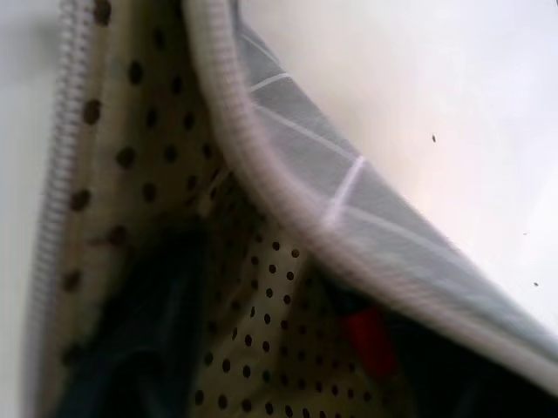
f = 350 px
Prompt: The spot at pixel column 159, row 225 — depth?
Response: Around 6.9 cm.

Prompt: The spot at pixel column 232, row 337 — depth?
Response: Around 10.8 cm.

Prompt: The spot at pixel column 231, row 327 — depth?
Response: Around 10.9 cm.

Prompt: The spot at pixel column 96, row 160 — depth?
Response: Around 5.8 cm.

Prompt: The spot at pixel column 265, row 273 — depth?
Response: Around 12.1 cm.

